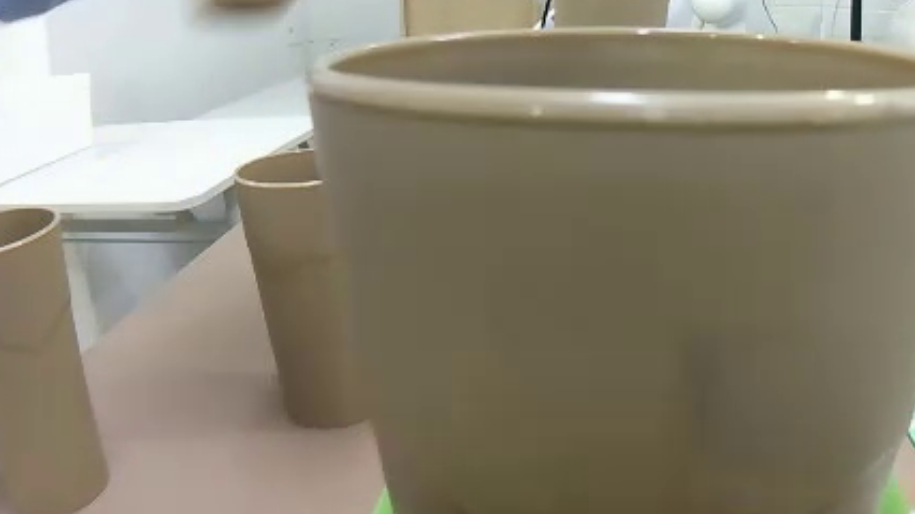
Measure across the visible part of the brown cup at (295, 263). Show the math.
Actual size ≈ 17.5 cm
Edge pixels: (272, 155), (332, 426)
Size in pixels = √((332 − 272)² + (426 − 155)²) = 278 px
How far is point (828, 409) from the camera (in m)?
0.075
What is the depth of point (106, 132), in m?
1.502
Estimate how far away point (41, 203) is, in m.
0.973
